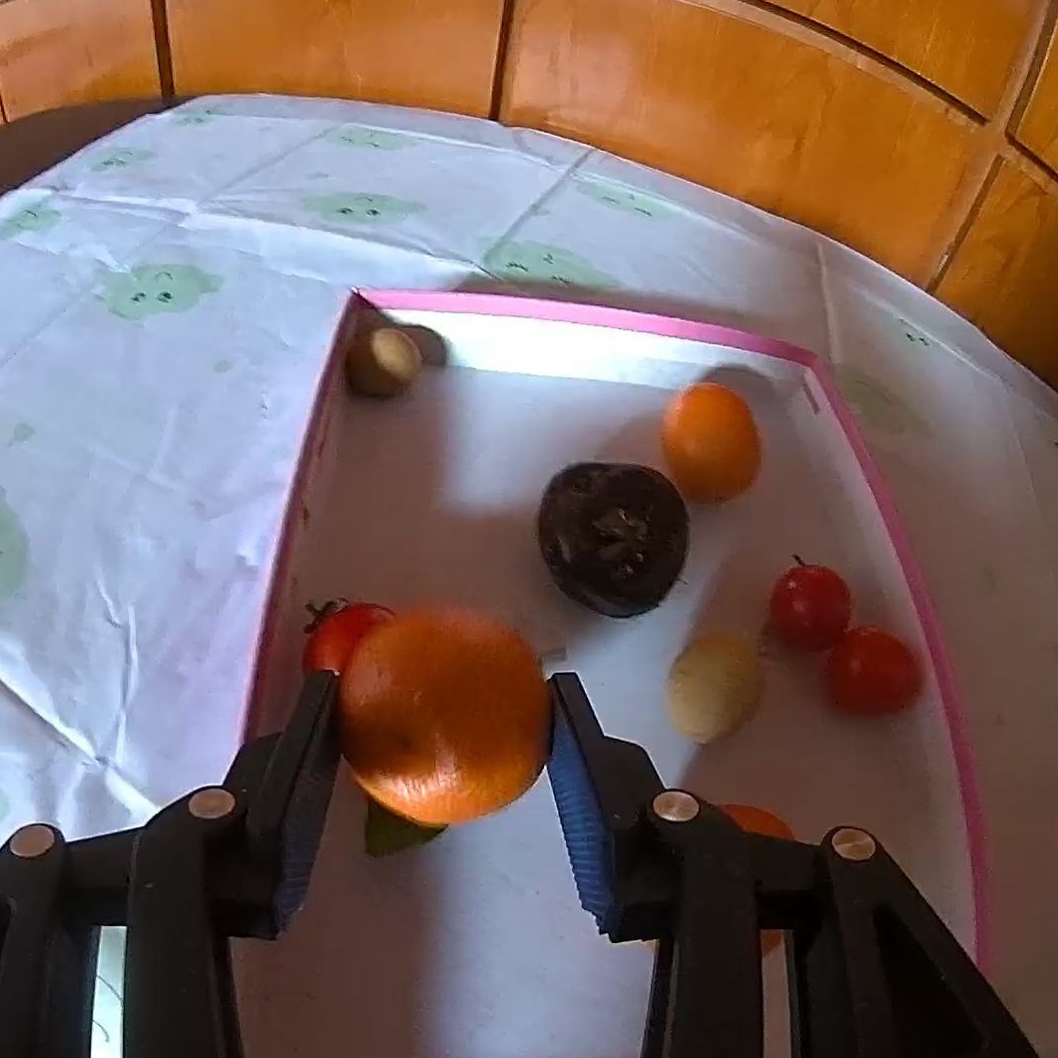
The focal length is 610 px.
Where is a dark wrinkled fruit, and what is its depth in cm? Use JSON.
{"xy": [613, 539], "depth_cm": 15.4}
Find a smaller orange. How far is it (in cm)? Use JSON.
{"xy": [710, 439], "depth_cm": 17.6}
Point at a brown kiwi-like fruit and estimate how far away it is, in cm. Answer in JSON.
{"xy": [381, 361], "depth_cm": 19.7}
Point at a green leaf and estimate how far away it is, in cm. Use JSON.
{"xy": [399, 833], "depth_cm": 12.7}
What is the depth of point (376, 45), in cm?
40.5
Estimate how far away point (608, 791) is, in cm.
7.5
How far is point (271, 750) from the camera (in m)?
0.085
